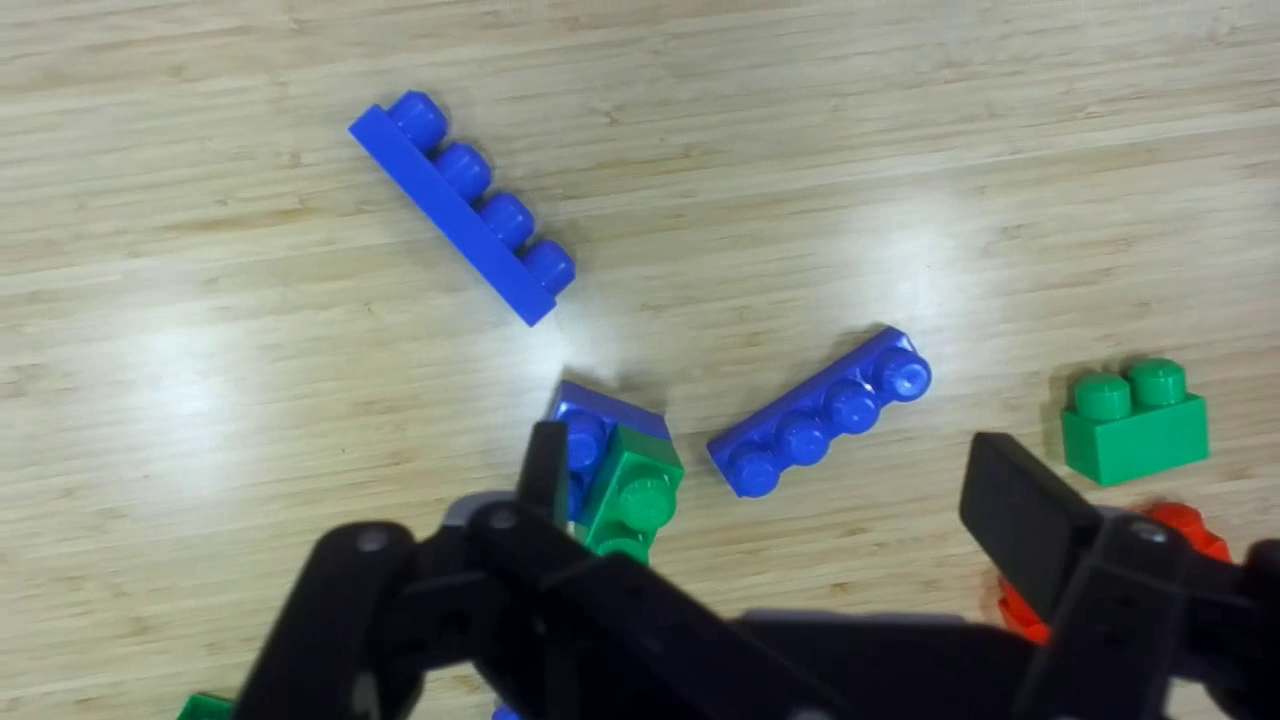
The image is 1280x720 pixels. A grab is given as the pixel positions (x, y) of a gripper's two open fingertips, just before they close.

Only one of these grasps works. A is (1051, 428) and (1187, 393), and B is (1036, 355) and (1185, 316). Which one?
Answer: A

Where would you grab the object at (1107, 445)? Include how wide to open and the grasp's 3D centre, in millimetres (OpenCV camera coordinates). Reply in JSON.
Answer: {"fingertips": [[1062, 472], [1170, 355]], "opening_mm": 90, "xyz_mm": [281, 30, 433]}

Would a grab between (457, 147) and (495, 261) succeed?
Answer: No

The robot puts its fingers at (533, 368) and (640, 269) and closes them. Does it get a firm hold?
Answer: No

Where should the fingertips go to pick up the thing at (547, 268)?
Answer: [[434, 243], [519, 166]]

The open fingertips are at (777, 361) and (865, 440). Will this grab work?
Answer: Yes

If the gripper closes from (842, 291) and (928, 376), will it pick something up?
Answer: No

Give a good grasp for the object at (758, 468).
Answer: [[790, 373], [834, 442]]

